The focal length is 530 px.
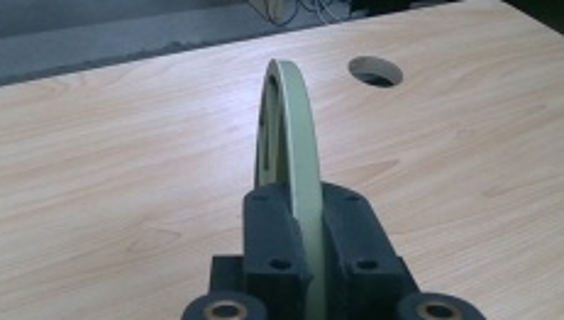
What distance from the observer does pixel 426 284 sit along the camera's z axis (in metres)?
0.306

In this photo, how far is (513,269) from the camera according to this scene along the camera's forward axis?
12.84 inches

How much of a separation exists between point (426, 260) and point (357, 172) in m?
0.081

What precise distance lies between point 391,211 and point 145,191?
0.522 feet

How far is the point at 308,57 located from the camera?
18.85 inches

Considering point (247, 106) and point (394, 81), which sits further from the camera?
point (394, 81)

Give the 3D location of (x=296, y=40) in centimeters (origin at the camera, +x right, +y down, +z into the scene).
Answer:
(1.3, -10.9, 49.8)

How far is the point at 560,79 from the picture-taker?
1.695ft

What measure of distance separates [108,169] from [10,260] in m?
0.086

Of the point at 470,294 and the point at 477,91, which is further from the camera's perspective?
the point at 477,91

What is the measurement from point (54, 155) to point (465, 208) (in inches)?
10.81

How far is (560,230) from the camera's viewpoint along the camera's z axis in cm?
35.9

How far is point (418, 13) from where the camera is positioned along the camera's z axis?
580mm

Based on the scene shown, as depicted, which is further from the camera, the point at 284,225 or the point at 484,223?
the point at 484,223

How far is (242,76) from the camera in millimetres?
441

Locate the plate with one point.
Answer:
(286, 138)

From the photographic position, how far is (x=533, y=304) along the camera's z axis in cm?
30.9

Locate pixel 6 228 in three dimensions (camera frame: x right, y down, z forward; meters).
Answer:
(-0.157, 0.039, 0.288)
